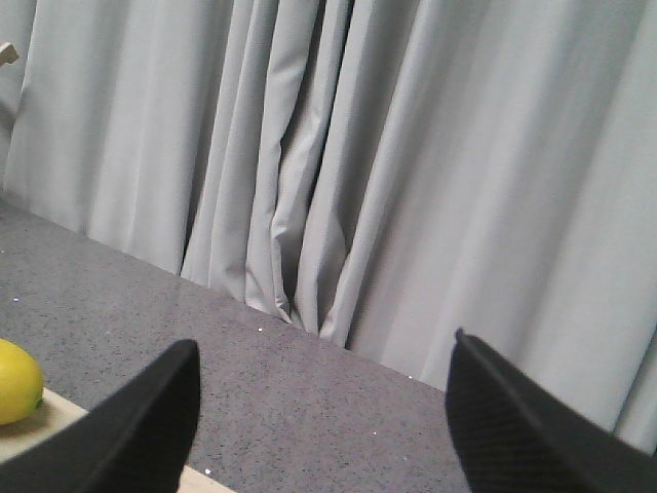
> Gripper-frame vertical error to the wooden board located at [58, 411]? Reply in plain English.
In the gripper frame, the vertical correction needed to align with the wooden board located at [58, 411] is 22.3 centimeters down.
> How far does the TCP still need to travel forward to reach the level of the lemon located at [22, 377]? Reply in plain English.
The remaining forward travel before the fingers are even with the lemon located at [22, 377] is 23.3 centimeters.
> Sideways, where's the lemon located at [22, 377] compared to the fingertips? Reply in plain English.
The side offset from the fingertips to the lemon located at [22, 377] works out to 23.7 centimeters left.
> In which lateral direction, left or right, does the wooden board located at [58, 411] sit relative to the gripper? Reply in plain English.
In this image, the wooden board located at [58, 411] sits on the gripper's left.
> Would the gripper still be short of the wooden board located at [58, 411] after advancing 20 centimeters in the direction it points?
Yes
